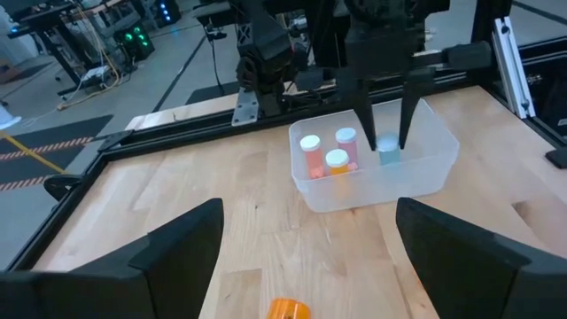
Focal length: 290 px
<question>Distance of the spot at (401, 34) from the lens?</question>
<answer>24.1 cm.</answer>
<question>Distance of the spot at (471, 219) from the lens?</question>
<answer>30.6 cm.</answer>
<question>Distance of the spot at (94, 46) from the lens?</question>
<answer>385.8 cm.</answer>
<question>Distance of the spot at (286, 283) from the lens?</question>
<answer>30.1 cm.</answer>
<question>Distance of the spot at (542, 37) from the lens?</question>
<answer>202.5 cm.</answer>
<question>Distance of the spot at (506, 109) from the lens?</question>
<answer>42.4 cm.</answer>
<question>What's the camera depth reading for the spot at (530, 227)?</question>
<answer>28.5 cm.</answer>
